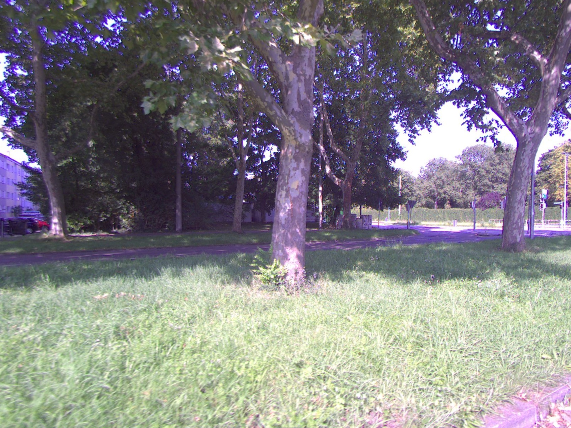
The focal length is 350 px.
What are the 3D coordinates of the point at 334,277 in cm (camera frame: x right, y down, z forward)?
(95, 118, 677)

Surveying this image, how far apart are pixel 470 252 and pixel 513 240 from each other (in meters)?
2.78

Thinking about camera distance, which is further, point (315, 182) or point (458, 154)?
point (458, 154)

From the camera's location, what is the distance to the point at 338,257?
9.19 meters

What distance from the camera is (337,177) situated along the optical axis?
2934 cm

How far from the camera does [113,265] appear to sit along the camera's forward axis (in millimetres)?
7577

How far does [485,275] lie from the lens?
6421mm

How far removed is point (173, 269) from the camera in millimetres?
6841

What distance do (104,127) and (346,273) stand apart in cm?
2237

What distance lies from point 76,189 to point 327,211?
20851 millimetres

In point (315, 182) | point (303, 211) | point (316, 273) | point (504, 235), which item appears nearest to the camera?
point (303, 211)

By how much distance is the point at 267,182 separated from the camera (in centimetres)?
3505

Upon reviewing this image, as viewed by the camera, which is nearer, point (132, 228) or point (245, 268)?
point (245, 268)

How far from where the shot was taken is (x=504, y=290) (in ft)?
16.6

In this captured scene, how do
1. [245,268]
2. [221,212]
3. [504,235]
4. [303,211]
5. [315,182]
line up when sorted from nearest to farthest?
1. [303,211]
2. [245,268]
3. [504,235]
4. [315,182]
5. [221,212]

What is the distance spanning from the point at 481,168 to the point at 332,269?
7479 cm

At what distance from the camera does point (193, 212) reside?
2763 centimetres

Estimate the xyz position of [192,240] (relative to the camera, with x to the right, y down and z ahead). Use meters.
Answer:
(-4.72, 1.33, 18.14)

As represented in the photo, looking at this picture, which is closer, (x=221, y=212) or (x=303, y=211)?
(x=303, y=211)

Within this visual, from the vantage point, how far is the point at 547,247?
12.3 meters

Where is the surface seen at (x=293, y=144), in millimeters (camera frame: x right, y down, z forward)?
(142, -1095, 5800)

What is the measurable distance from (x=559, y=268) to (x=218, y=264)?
25.0 feet

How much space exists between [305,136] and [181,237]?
14.8 meters
